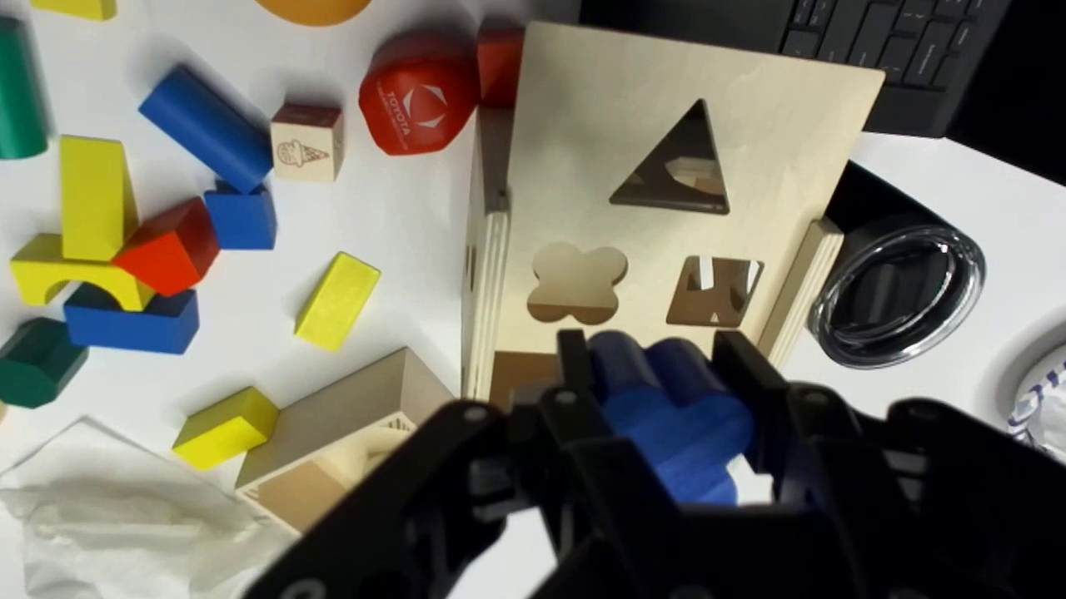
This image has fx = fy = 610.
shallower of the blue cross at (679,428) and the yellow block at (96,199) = blue cross
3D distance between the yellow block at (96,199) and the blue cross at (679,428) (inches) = 13.2
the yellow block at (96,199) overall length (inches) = 2.5
